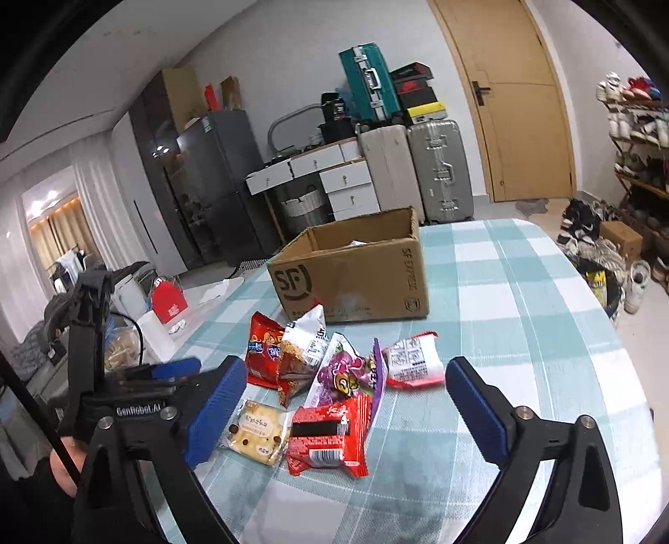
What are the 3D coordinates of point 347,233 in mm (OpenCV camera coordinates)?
(3, -104, 477)

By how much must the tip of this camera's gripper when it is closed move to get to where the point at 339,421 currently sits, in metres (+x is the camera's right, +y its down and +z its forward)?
(-0.007, 0.073, 0.062)

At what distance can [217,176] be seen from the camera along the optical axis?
80.68 inches

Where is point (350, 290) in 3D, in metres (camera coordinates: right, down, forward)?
(0.006, 0.003, 0.340)

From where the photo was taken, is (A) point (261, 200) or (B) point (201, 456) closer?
(B) point (201, 456)

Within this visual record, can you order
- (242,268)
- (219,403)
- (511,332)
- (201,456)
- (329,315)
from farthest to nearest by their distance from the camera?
(242,268) > (329,315) > (511,332) > (219,403) > (201,456)

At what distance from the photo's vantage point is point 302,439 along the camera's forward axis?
0.634 ft

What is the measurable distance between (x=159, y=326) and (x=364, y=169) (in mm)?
1670

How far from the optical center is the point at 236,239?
2.41 m

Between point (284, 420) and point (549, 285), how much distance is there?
1.319 feet

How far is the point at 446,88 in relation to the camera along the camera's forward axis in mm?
1581

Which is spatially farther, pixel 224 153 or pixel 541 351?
pixel 224 153

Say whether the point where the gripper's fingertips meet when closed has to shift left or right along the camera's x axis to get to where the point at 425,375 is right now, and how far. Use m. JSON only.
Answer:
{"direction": "right", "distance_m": 0.078}

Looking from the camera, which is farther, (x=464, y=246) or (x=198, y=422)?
(x=464, y=246)

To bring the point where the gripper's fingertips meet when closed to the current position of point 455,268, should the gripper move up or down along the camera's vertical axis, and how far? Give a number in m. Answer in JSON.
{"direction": "up", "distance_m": 0.071}

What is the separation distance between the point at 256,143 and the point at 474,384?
9.290ft

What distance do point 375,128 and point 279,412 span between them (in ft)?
6.36

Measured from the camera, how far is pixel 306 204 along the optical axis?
2061 millimetres

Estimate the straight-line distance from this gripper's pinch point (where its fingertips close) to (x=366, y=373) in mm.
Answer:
103

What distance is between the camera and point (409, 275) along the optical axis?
30.6 centimetres

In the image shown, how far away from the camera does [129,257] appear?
8.988ft

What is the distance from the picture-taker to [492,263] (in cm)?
39.7

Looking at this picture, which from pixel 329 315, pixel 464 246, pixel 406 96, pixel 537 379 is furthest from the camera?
pixel 406 96

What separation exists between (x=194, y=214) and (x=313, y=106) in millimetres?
1757

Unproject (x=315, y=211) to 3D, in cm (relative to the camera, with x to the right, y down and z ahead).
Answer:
(-26.5, -65.8, 212.3)

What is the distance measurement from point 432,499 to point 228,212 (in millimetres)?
2593

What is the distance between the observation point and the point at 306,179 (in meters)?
2.03
